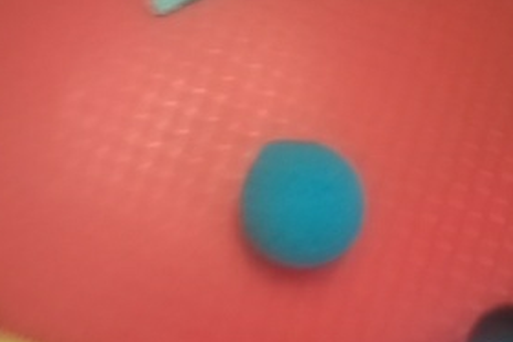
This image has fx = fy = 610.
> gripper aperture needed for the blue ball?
3.8 cm
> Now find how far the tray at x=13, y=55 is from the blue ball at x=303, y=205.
12.2 cm
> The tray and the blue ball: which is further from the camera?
the tray
